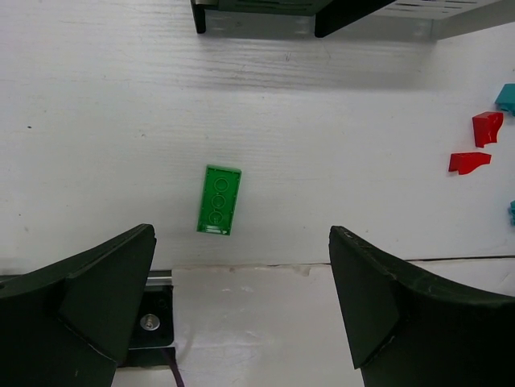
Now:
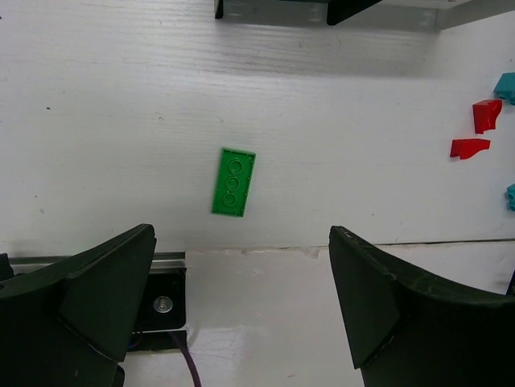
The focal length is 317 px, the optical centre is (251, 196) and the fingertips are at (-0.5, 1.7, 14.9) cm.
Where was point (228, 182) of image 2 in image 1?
[213, 200]
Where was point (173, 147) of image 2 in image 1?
[157, 165]
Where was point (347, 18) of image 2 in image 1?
[336, 30]
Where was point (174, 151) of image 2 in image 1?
[158, 168]
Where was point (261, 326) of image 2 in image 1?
[253, 344]
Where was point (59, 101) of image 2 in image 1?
[41, 119]
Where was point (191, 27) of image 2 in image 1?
[172, 43]
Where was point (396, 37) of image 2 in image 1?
[389, 48]
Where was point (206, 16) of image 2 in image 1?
[188, 31]
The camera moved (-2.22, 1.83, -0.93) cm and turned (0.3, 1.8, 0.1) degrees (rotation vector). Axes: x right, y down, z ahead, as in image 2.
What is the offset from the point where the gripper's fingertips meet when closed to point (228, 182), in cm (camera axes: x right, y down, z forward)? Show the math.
Same point in image 1: (213, 200)
Lens distortion: small
Without the rotation = (213, 200) rotated by (-0.3, -1.8, -0.1) degrees = (203, 202)
Shift in x = 203 − 228 = -25 px
Pixels from centre = 203 − 251 = -48 px
Depth = (focal length × move right − pixels from centre × move ahead) / shift = (317 × (-2.22) − (-48) × (-0.93)) / (-25) = (-703.74 − 44.64) / (-25) = -748.38 / (-25) = 29.9 cm
Right of the camera = (x − centre x) × depth / focal length = (228 − 251) × 29.9 / 317 = -2.2 cm
Down from the camera = (y − centre y) × depth / focal length = (182 − 196) × 29.9 / 317 = -1.3 cm
From the fingertips = (right, down, depth) − fingertips = (-2.2, -1.3, 29.9) − (-0.5, 1.7, 14.9) = (-1.7, -3.0, 15.0) cm
Would closing now pinch that exact spot? no
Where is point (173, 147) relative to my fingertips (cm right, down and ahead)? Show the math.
Same point in image 1: (157, 165)
Lens distortion: small
Without the rotation = (157, 165) rotated by (-0.3, -1.8, -0.1) degrees = (146, 167)
Shift in x = 146 − 173 = -27 px
Pixels from centre = 146 − 251 = -105 px
Depth = (focal length × move right − pixels from centre × move ahead) / shift = (317 × (-2.22) − (-105) × (-0.93)) / (-27) = (-703.74 − 97.65) / (-27) = -801.39 / (-27) = 29.7 cm
Right of the camera = (x − centre x) × depth / focal length = (173 − 251) × 29.7 / 317 = -7.3 cm
Down from the camera = (y − centre y) × depth / focal length = (147 − 196) × 29.7 / 317 = -4.6 cm
From the fingertips = (right, down, depth) − fingertips = (-7.3, -4.6, 29.7) − (-0.5, 1.7, 14.9) = (-6.8, -6.3, 14.8) cm
Would closing now pinch that exact spot? no
